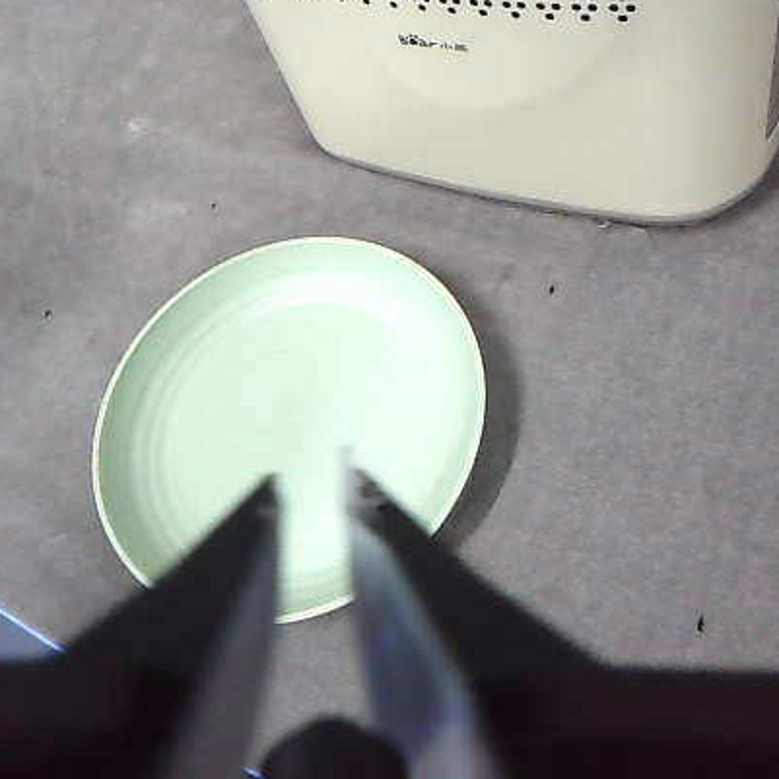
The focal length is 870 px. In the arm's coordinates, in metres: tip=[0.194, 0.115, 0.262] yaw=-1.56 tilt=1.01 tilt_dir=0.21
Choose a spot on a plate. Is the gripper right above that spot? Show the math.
Plate: at (290, 414)
Where the gripper would land: (508, 762)
Error right in the picture ≈ -0.087 m
Error up in the picture ≈ 0.156 m
Picture right, in the arm's axes = (cos(yaw), sin(yaw)) = (cos(-1.56), sin(-1.56)) = (0.011, -1.000)
Picture up, in the arm's axes = (-sin(yaw), cos(yaw)) = (1.000, 0.011)
Move = error right · picture right + error up · picture up = -0.087 · (0.011, -1.000) + 0.156 · (1.000, 0.011) = (0.155, 0.089) m
Goal = tip + move = (0.194, 0.115) + (0.155, 0.089) = (0.349, 0.204) m
Length of the move = √(0.155² + 0.089²) = 0.179 m
Lined up (within 0.02 m)? 0.179 ≥ 0.02, so no
